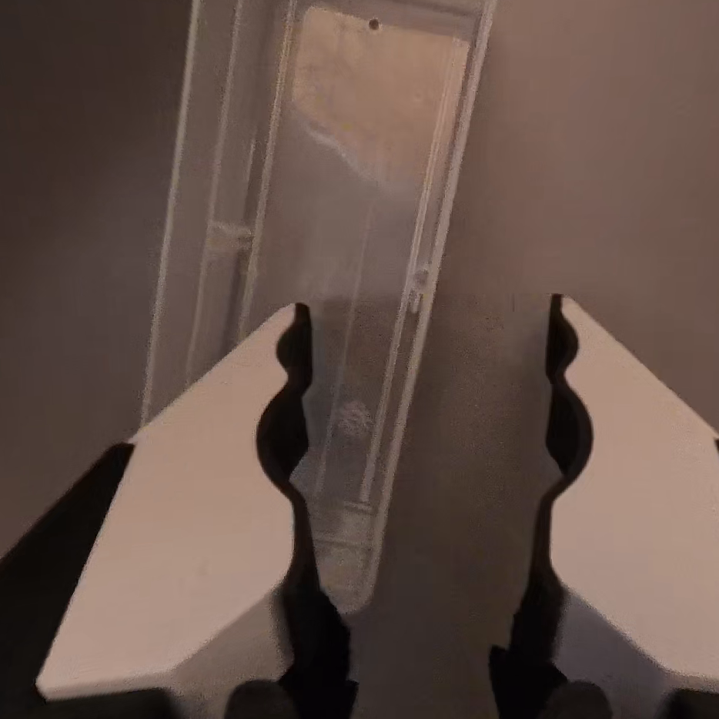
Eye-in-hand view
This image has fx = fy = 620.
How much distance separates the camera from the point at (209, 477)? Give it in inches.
4 in from the camera.
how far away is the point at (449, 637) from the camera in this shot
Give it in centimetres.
18 cm.
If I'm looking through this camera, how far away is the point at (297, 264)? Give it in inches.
6 in from the camera.
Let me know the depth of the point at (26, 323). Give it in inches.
7 in.
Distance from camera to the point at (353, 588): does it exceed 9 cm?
Yes
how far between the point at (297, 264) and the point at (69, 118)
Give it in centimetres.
roughly 7 cm
